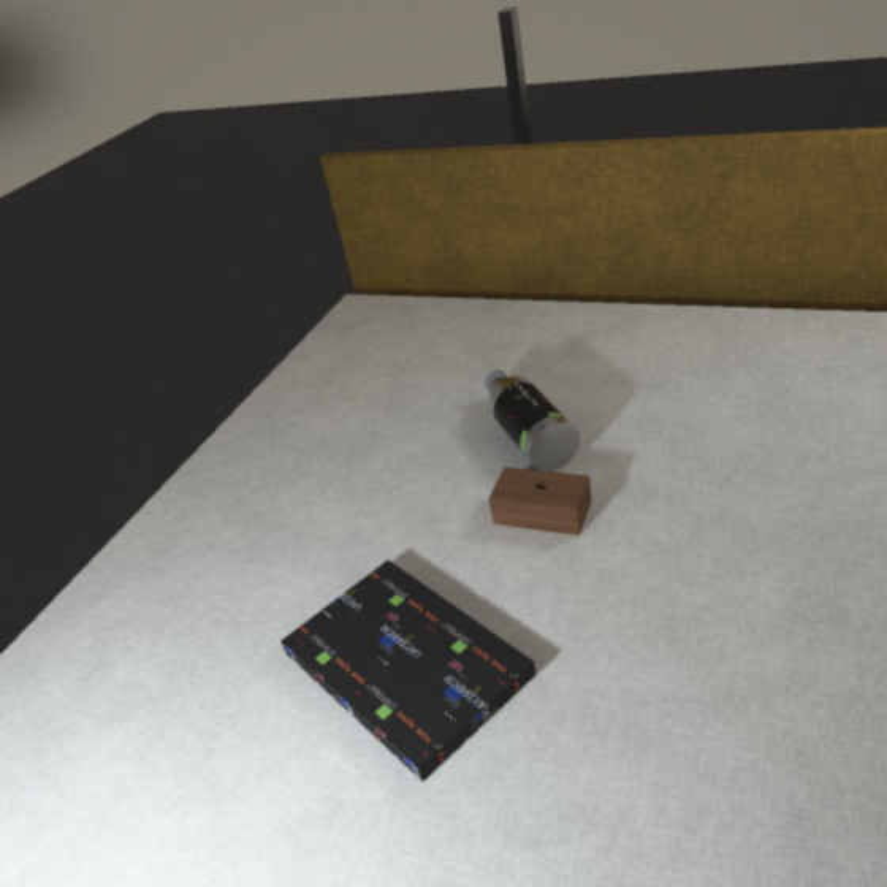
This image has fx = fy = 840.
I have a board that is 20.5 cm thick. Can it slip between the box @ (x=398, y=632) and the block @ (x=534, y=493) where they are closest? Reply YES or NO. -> NO
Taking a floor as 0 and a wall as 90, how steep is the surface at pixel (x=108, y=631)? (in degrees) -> 0 degrees
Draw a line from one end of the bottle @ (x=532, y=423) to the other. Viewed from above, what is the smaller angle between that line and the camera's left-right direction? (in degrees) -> 69 degrees
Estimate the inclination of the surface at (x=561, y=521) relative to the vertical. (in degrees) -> 0 degrees
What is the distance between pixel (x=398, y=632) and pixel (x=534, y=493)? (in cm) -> 20.9 cm
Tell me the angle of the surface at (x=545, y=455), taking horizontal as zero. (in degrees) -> 90 degrees
